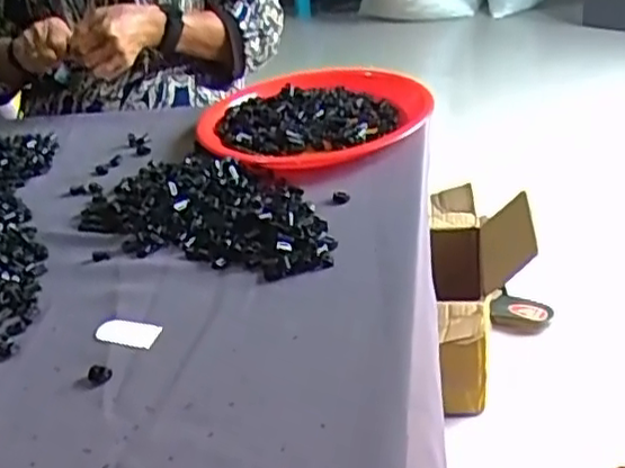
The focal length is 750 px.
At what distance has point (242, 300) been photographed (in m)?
0.590

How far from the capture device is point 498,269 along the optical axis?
1263 millimetres

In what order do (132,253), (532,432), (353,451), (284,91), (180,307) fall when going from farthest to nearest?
(532,432)
(284,91)
(132,253)
(180,307)
(353,451)

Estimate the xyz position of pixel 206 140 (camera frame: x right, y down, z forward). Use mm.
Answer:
(-116, -103, 822)

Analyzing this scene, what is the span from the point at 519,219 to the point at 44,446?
33.75 inches

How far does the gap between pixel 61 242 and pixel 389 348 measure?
0.342 metres

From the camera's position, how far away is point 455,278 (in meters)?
1.280

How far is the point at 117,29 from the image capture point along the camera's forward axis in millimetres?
943

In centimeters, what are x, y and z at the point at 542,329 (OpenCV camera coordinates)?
(40.8, 16.9, 132.0)

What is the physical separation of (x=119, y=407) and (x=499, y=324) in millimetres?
969

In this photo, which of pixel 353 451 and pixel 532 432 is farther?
pixel 532 432

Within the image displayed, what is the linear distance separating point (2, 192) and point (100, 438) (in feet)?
1.352

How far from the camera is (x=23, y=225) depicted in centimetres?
73.5

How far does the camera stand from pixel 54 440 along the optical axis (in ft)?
1.592

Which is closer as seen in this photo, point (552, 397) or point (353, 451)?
point (353, 451)

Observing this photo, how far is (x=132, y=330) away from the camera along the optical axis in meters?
0.569

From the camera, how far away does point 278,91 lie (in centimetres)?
93.1

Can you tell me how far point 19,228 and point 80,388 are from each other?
26.5 centimetres

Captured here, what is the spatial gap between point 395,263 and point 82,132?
503mm

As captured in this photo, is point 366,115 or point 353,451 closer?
point 353,451

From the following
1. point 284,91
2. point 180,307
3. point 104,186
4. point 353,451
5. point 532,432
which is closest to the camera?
point 353,451

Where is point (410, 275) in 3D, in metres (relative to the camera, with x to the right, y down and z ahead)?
(0.080, 0.034, 0.609)

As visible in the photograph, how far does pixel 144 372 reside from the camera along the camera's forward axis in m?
0.528
